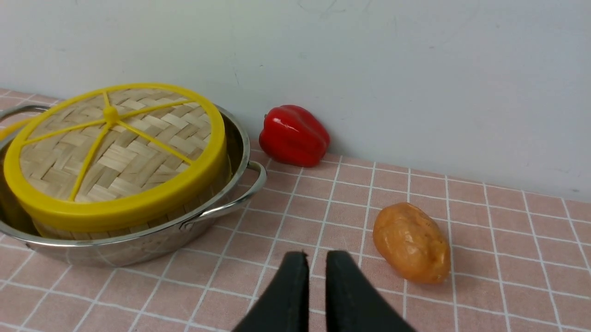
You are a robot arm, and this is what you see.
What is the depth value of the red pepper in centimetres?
53.2

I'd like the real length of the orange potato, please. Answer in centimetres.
9.1

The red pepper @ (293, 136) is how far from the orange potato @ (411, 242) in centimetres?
21.1

